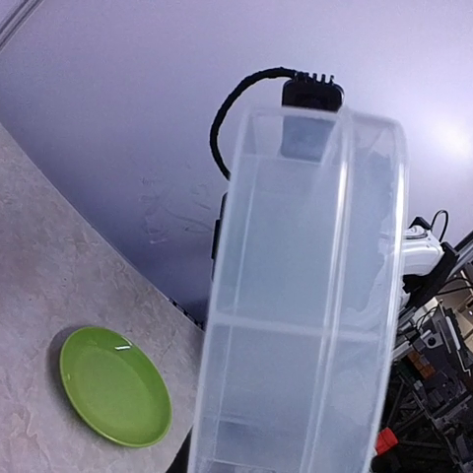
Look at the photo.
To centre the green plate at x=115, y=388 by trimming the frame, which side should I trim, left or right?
right
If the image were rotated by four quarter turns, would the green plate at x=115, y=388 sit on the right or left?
left
